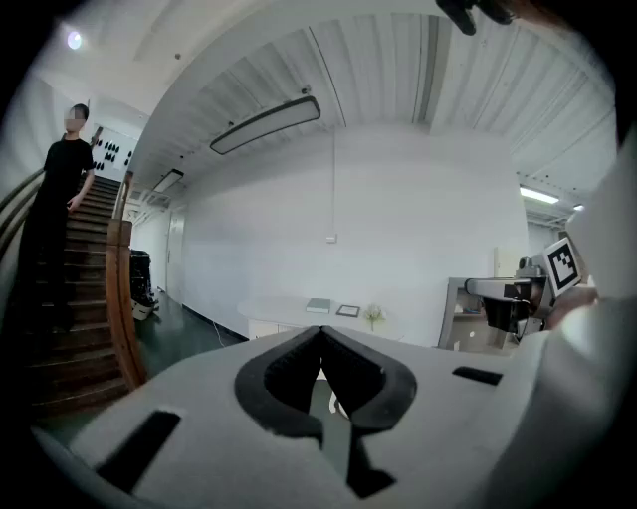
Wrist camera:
Could you estimate how far pixel column 263, row 302 is from the camera, in mm? 1155mm.
Could you estimate how far pixel column 384, row 301 is from the camera, in mm? 1162mm.
How far into the scene is pixel column 195, row 283, counting from the camera, in mm? 2162mm.
How far off is pixel column 194, row 311 from pixel column 283, row 217, in mm? 2436mm.
Say how far pixel column 384, row 301 is from pixel column 195, row 283. Answer in mm. 2874mm.
Looking at this photo, is pixel column 283, row 217 or pixel column 397, row 286 farther from where the picture was taken? Pixel column 283, row 217.
What's the depth of pixel column 194, row 311 in this frame, in mm? 2161mm.
how far away is pixel column 410, row 359 from the camera in this shot
Answer in mm. 56mm.
